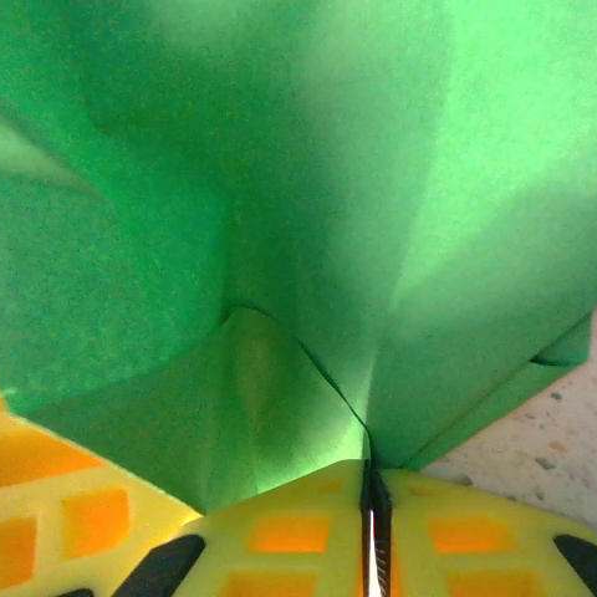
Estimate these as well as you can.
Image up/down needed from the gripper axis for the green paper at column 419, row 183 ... Up.
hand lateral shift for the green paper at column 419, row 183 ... 0.005 m right.
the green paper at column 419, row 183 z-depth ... 0.062 m.
